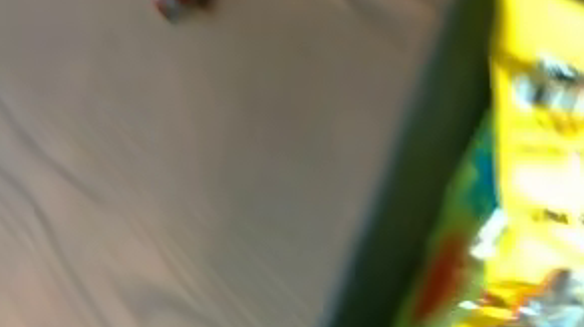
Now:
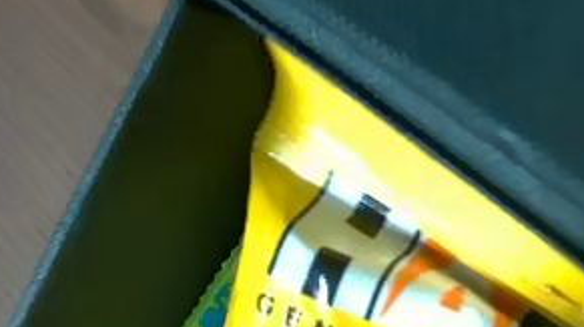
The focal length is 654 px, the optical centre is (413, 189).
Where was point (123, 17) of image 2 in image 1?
[385, 13]
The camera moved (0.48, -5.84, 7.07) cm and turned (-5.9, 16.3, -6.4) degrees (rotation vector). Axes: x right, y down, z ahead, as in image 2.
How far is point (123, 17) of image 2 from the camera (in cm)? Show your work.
Same point in image 1: (385, 13)
Lens distortion: small
Corrected for the turn = (385, 13) rotated by (5.9, -16.3, 6.4) degrees = (213, -86)
Parallax in y = -86 − 17 = -103 px
Pixels from centre = -86 − 189 = -275 px
Depth = (focal length × move down − pixels from centre × move ahead) ÷ parallax = (654 × (-5.84) − (-275) × 7.07) ÷ (-103) = (-3819.36 − (-1944.25)) ÷ (-103) = -1875.11 ÷ (-103) = 18.2 cm
